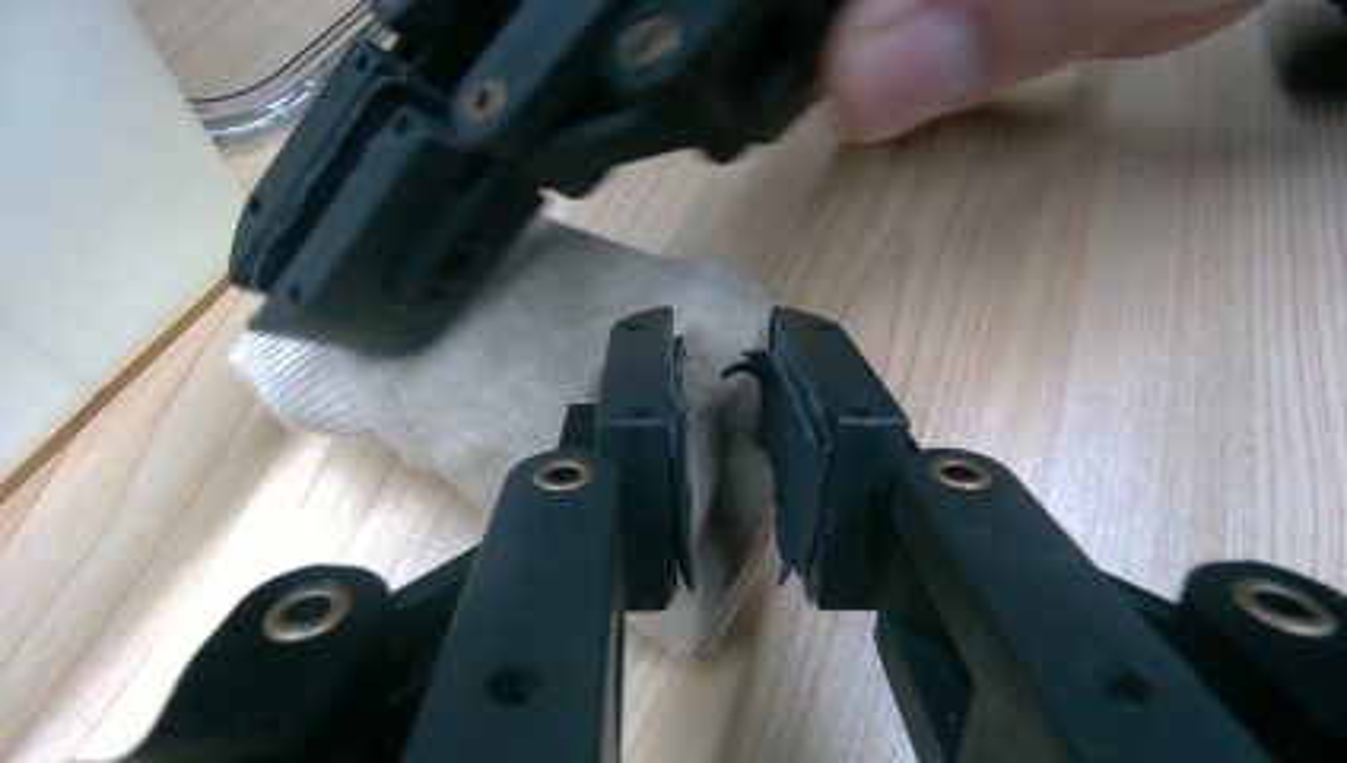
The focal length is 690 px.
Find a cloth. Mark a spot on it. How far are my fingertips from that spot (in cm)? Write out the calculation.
Where the fingertips would meet: pixel (735, 394), depth ≈ 11.2 cm
Cloth: pixel (462, 405), depth ≈ 10.2 cm
Ahead = object depth - fingertip depth = 10.2 - 11.2 = -1.0 cm
Right of the fingertips ≈ -4.1 cm
Down from the fingertips ≈ 0.2 cm
Distance = √(ahead² + right² + down²) = √((-1.0)² + (-4.1)² + 0.2²) = 4.2 cm
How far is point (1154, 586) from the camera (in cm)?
11.0
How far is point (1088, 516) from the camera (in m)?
0.117
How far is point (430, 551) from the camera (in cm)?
11.8
